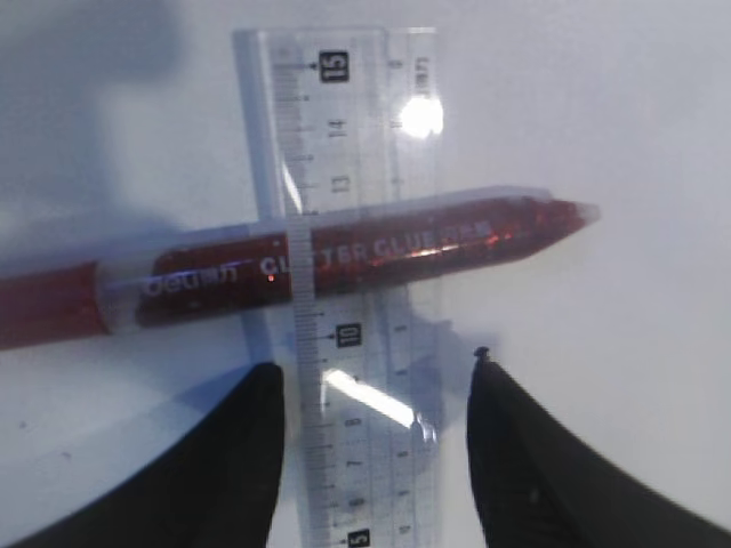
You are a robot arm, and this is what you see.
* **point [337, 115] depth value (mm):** 103
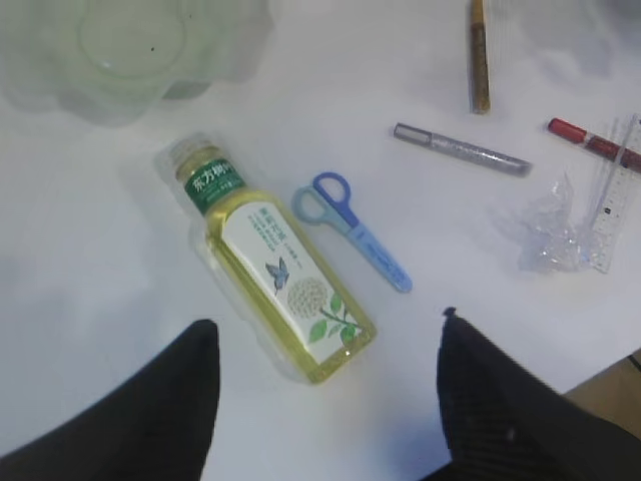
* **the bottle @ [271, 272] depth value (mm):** 336
